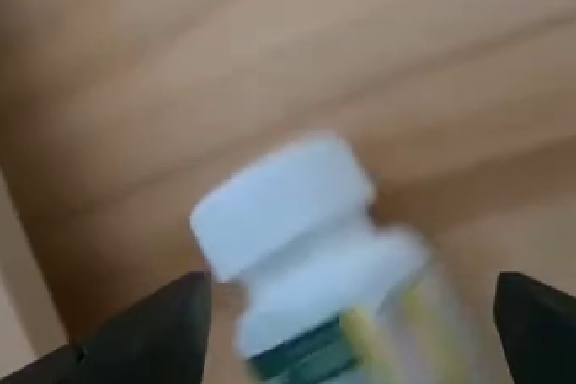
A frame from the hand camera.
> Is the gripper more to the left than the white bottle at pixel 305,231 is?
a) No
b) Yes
a)
